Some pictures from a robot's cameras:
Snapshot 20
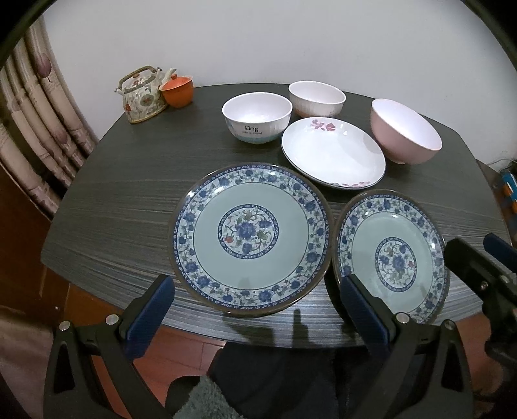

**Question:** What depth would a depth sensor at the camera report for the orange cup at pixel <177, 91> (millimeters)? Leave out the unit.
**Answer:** 373

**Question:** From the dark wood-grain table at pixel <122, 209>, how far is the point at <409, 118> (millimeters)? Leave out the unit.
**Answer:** 566

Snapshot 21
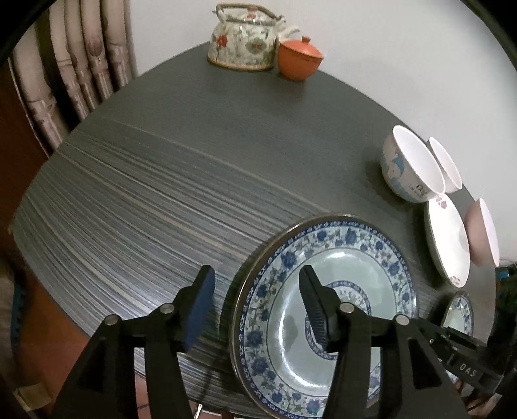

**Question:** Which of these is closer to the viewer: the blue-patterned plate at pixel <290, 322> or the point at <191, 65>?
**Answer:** blue-patterned plate at pixel <290, 322>

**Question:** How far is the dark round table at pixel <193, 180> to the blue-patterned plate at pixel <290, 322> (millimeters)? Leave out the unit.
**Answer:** 151

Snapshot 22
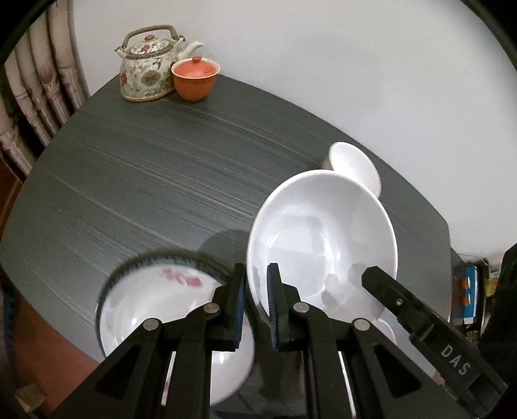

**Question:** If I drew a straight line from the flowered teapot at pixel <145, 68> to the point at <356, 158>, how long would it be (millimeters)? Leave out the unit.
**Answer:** 400

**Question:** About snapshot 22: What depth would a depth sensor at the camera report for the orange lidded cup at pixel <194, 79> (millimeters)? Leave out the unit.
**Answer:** 247

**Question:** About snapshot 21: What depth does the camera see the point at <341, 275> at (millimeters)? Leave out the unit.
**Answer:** 162

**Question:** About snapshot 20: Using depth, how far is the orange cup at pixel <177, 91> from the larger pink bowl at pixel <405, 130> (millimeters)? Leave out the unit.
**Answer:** 516

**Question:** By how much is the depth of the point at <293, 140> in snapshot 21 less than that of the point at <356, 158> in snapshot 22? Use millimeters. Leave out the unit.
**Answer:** 85

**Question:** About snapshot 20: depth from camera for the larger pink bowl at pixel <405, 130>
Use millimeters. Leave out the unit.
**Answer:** 296

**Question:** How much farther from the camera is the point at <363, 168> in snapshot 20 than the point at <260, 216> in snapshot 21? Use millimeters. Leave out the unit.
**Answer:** 107

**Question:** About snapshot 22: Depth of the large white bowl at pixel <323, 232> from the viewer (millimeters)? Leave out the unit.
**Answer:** 159

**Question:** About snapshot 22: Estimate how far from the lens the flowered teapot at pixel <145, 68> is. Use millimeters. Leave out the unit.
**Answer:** 218

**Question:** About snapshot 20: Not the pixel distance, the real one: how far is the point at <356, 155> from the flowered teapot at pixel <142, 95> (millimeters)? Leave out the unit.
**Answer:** 503

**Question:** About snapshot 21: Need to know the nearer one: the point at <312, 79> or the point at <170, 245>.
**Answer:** point at <170, 245>

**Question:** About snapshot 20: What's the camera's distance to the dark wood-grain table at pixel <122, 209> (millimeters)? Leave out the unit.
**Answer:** 273

